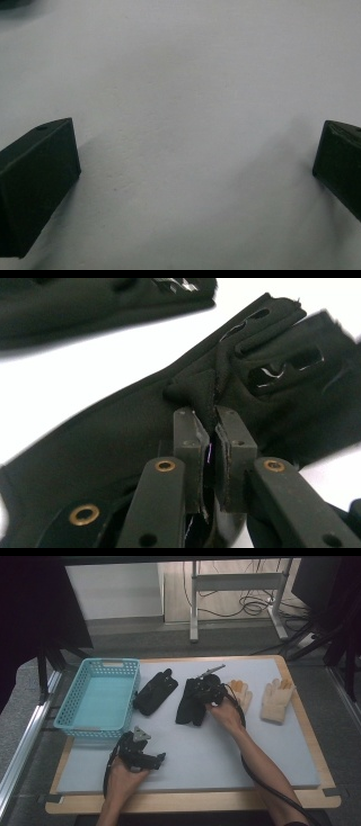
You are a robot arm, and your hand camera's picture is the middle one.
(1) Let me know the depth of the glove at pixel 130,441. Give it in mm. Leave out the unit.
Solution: 121
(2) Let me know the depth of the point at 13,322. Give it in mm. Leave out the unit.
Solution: 153
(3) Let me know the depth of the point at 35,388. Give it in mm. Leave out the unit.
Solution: 162
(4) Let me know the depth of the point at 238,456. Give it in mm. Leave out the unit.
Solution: 75
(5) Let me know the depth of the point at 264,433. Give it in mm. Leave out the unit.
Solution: 126
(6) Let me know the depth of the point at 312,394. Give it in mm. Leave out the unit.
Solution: 127
